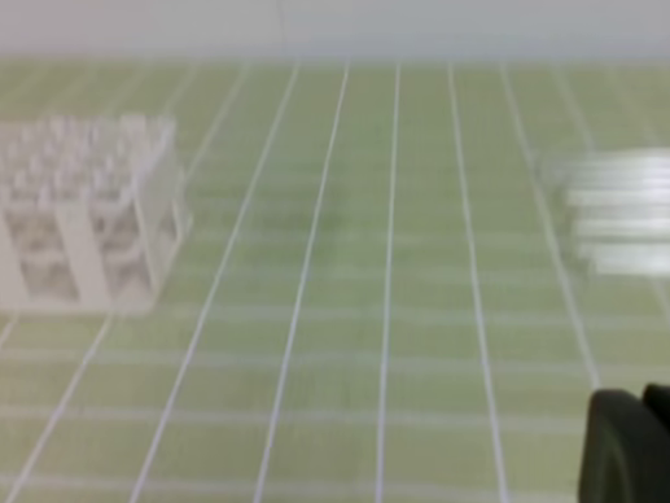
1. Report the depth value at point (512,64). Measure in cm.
Approximately 75.4 cm
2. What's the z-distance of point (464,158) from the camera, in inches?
Approximately 22.3 in
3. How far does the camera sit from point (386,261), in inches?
Approximately 17.5 in
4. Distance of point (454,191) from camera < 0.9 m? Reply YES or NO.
YES
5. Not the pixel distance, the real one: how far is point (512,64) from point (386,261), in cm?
Approximately 38.5 cm
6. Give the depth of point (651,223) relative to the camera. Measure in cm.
Approximately 47.4 cm
